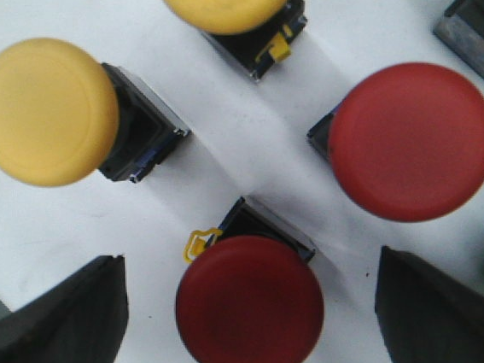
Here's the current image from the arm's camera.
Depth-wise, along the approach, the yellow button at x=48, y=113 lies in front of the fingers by 1cm.
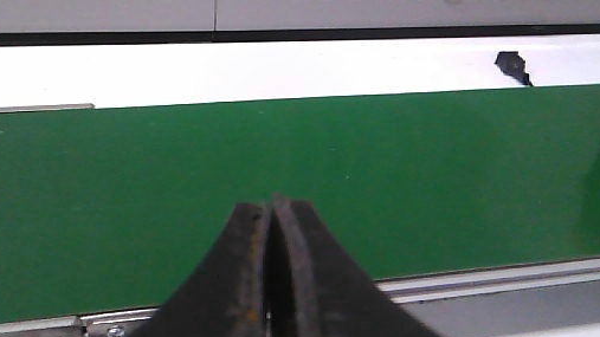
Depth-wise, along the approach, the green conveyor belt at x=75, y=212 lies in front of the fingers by 18cm.
